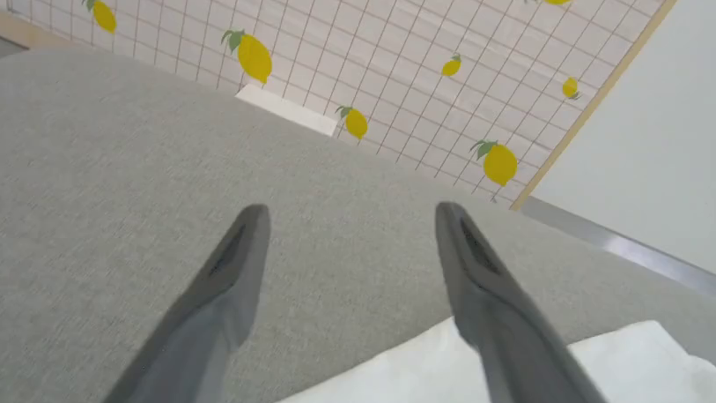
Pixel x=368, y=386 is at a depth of 9.0 in.
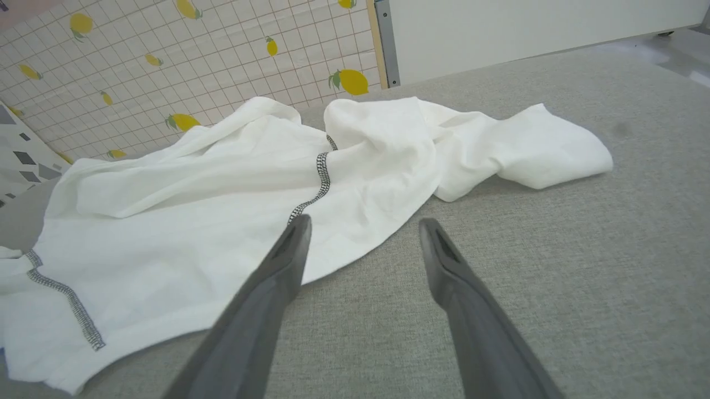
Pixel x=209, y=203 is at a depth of 9.8 in.
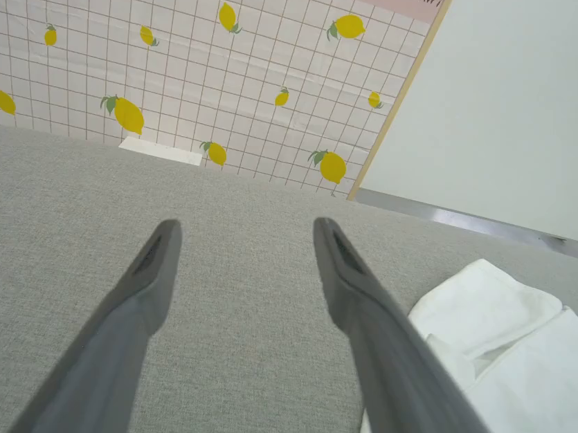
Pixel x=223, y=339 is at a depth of 9.2 in.
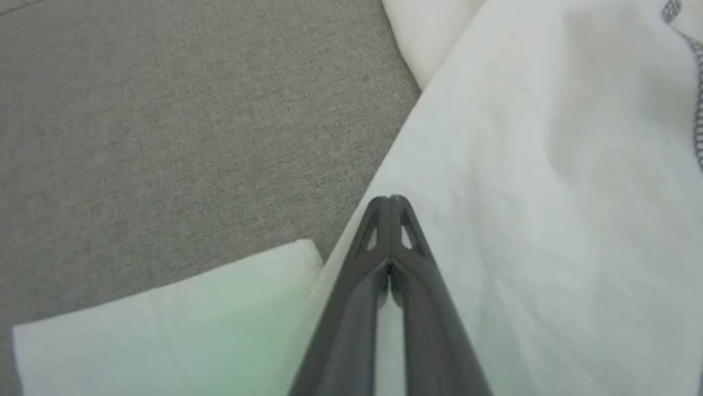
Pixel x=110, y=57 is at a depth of 6.2 in.
